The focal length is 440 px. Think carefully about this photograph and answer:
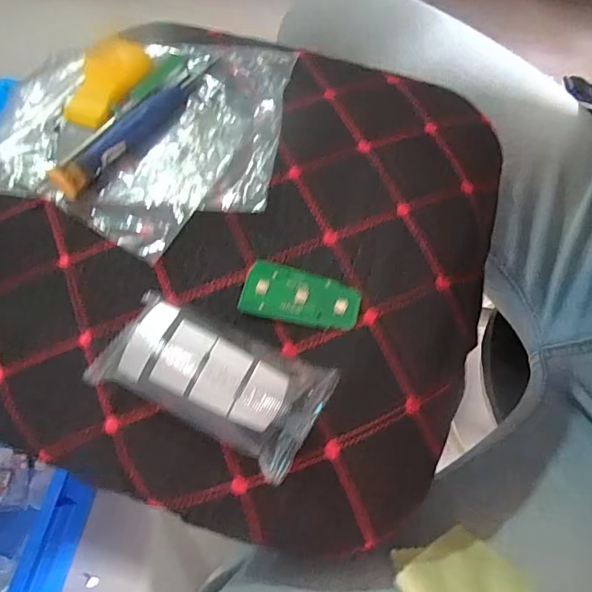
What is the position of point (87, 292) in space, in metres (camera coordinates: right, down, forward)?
(-0.101, -0.002, 0.211)

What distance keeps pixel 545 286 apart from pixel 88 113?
35.2 cm

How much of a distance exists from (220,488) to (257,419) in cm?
3.6

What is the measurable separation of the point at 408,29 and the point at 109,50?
104.3 cm

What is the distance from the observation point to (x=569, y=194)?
0.336 meters

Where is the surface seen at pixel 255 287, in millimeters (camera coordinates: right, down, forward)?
(-19, -4, 205)

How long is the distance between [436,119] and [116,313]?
203mm

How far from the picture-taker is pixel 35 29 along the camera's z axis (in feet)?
3.431

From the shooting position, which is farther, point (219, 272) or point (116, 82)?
point (116, 82)

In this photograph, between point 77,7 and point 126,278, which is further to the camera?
point 77,7

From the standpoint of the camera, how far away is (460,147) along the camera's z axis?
0.247 m

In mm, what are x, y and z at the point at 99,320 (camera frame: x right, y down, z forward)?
(-92, 11, 204)

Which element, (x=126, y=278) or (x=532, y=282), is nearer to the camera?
(x=126, y=278)

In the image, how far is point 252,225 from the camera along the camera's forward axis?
8.70 inches

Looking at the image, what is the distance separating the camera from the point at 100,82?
24.7 centimetres

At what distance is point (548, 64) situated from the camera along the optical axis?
0.989 meters

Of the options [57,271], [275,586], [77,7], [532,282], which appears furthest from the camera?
[77,7]

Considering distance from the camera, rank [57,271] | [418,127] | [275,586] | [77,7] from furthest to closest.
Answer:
[77,7]
[418,127]
[57,271]
[275,586]

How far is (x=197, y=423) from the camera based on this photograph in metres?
0.175

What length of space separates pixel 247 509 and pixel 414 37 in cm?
117.8

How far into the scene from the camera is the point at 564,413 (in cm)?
31.9

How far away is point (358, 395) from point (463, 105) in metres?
0.189

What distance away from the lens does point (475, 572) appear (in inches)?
7.64
